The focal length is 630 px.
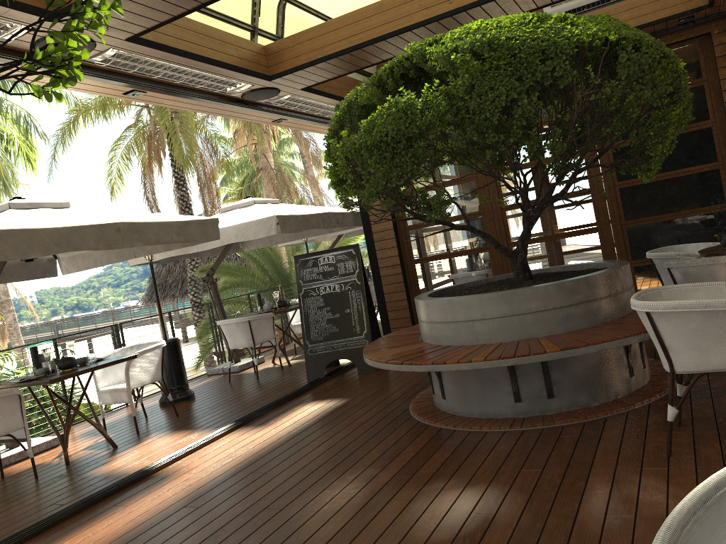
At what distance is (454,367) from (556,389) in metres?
0.77

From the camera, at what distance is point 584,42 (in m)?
3.50

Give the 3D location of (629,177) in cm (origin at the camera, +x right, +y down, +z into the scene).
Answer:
(299, -92, 703)

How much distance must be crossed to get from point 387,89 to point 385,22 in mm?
906

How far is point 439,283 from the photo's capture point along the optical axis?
8.15m

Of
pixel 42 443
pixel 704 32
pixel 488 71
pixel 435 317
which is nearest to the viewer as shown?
pixel 488 71

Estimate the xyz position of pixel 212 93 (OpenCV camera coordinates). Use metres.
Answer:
(-1.38, -1.53, 5.77)

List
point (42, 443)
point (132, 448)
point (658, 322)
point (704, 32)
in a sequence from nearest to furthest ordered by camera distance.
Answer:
1. point (658, 322)
2. point (132, 448)
3. point (42, 443)
4. point (704, 32)

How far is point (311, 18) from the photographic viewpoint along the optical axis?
6.57 metres

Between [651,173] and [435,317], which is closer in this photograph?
[651,173]

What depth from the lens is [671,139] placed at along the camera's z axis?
393 centimetres

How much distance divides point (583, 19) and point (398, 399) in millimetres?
3203

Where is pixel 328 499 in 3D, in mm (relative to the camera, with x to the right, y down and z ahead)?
(-185, 1288, 3385)

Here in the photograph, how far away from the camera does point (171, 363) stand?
278 inches

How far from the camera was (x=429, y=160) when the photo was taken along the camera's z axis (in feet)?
18.6

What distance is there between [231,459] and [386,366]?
132 centimetres

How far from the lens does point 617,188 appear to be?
709cm

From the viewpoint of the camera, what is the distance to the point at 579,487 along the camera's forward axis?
2938 mm

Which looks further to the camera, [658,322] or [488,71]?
[488,71]

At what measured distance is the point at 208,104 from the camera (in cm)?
612

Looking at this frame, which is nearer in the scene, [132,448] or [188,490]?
[188,490]

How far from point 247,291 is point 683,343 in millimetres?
12093

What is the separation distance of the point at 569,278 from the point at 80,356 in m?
50.2
